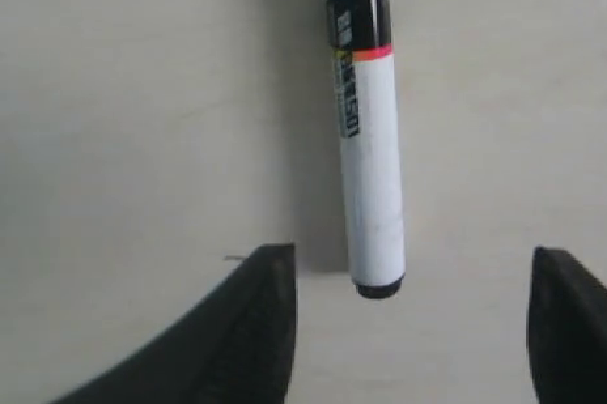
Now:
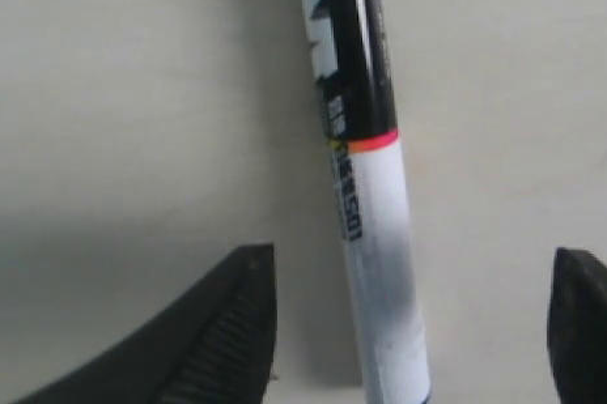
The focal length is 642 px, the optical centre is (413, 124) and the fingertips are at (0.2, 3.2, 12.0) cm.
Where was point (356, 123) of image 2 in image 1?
[360, 36]
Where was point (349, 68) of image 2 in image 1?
out of view
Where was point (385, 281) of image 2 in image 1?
[375, 174]
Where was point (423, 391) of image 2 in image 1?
[399, 269]
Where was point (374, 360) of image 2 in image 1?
[361, 240]
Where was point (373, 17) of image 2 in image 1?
out of view
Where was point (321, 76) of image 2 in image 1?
out of view
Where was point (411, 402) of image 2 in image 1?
[390, 276]
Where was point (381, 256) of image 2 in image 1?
[373, 151]
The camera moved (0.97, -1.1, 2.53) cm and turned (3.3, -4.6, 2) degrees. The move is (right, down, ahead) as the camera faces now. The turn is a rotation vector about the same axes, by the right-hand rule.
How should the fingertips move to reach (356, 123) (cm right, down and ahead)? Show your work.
Same point in image 1: (360, 36)
Lens distortion: small
With the camera's turn undone = (360, 36) rotated by (-3.3, 4.6, -2) degrees = (409, 75)
Shift in x = 409 - 356 = 53 px
Pixels from centre = 409 - 413 = -4 px
Depth = (focal length * move right - pixels from centre * move ahead) / shift = (642 * 0.97 - (-4) * 2.53) / 53 = (622.74 - (-10.12)) / 53 = 632.86 / 53 = 11.9 cm
Right of the camera = (x - centre x) * depth / focal length = (356 - 413) * 11.9 / 642 = -1.1 cm
Down from the camera = (y - centre y) * depth / focal length = (123 - 124) * 11.9 / 642 = 0.0 cm
Offset = (right, down, depth) - fingertips = (-1.1, 0.0, 11.9) - (0.2, 3.2, 12.0) = (-1.3, -3.2, -0.1) cm
Between the fingers? no
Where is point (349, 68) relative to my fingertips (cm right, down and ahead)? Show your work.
Same point in image 1: out of view, so can't triangulate
Depth by eye ~ 11.5 cm
Right of the camera = (x - centre x) * depth / focal length = (349 - 413) * 11.5 / 642 = -1.1 cm
Down from the camera = (y - centre y) * depth / focal length = (68 - 124) * 11.5 / 642 = -1.0 cm
Offset = (right, down, depth) - fingertips = (-1.1, -1.0, 11.5) - (0.2, 3.2, 12.0) = (-1.3, -4.2, -0.5) cm
Between the fingers? no
